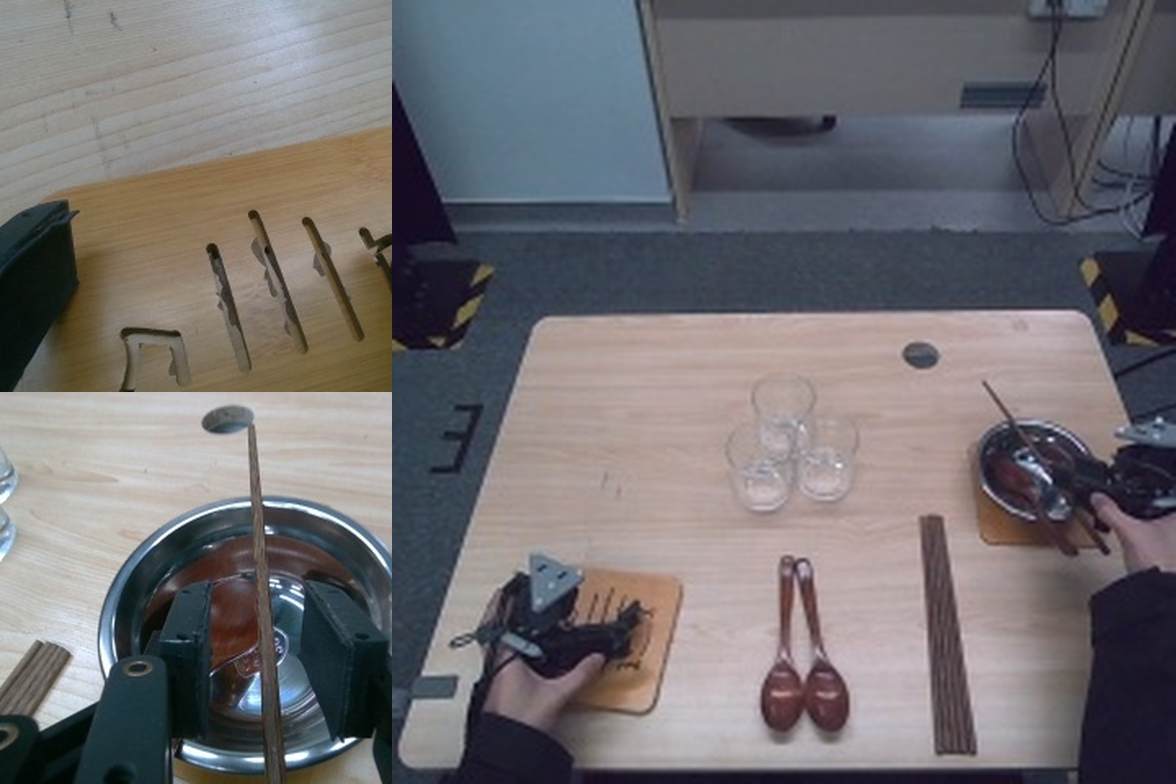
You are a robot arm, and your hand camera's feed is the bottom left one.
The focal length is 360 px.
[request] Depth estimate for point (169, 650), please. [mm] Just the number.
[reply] 75
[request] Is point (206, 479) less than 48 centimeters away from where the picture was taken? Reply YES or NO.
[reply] YES
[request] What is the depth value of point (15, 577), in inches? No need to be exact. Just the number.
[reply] 10
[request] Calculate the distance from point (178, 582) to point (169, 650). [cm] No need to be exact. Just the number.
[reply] 12
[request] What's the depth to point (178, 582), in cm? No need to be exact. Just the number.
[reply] 20
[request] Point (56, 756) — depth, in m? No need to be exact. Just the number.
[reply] 0.06
